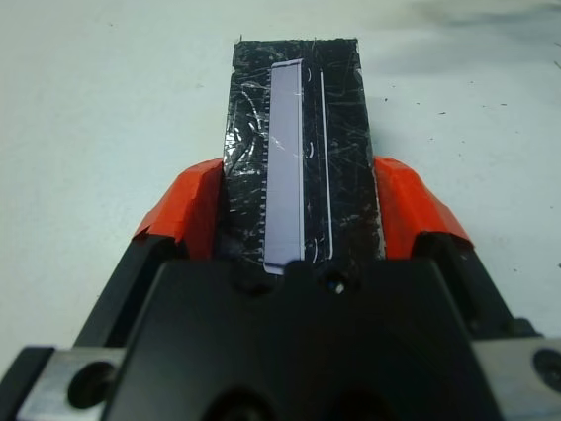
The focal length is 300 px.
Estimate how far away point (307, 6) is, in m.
0.232
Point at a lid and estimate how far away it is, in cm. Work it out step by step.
Position in the image: (298, 157)
Opposite edges: (223, 159), (372, 157)
Size in pixels = sqrt((372 - 223)^2 + (159 - 157)^2) = 149 px
Actual size ≈ 5.9 cm
Distance from the camera = focal length * actual size / size in pixels = 300 * 5.9 / 149 = 11.9 cm
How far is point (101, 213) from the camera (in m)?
0.128
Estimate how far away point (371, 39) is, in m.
0.205
